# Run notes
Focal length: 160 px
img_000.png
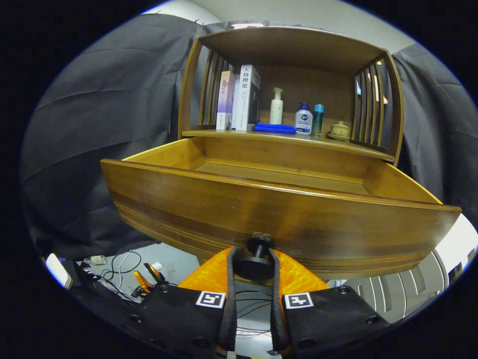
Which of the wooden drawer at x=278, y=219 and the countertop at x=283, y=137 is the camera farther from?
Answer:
countertop
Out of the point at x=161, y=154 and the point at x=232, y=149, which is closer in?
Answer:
point at x=161, y=154
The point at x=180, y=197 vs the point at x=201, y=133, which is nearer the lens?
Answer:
point at x=180, y=197
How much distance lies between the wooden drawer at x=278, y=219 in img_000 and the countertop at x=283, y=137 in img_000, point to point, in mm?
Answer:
254
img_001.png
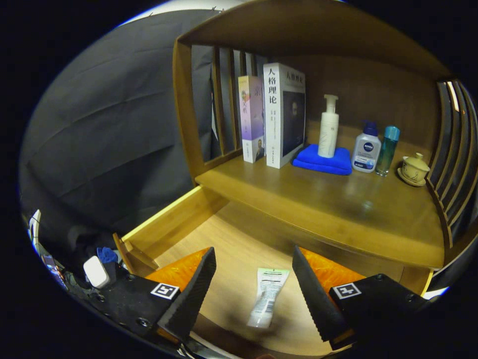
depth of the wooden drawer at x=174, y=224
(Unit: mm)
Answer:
321
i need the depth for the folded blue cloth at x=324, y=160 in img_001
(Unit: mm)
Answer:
316
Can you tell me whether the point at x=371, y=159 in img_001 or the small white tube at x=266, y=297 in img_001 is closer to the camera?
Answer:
small white tube at x=266, y=297 in img_001
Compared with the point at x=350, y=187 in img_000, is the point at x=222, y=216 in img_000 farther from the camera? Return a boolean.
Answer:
false
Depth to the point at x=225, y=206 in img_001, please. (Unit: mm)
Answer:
424
